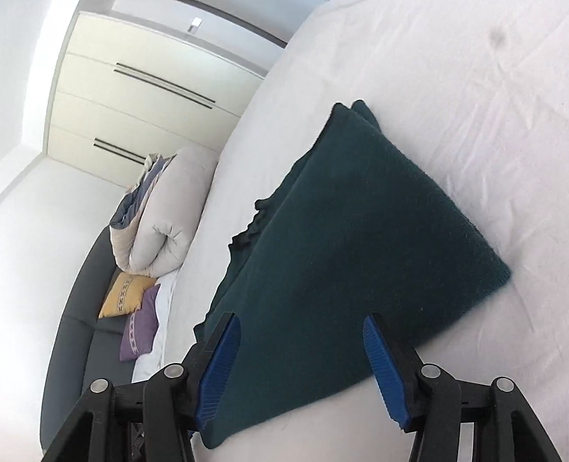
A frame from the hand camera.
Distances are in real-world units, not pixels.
How far apart, point to point, are the spot at pixel 387,266 and the spot at pixel 183,176?
Answer: 115.8 centimetres
distance from the spot at pixel 293,443 to the spot at pixel 155,318?
Answer: 115.5 centimetres
Need to know if the spot at pixel 454,385 is further from the camera than the spot at pixel 431,215. Reply YES or NO.
Answer: NO
From where this photo was taken, how far away is the spot at pixel 155,318?
Answer: 112.9 centimetres
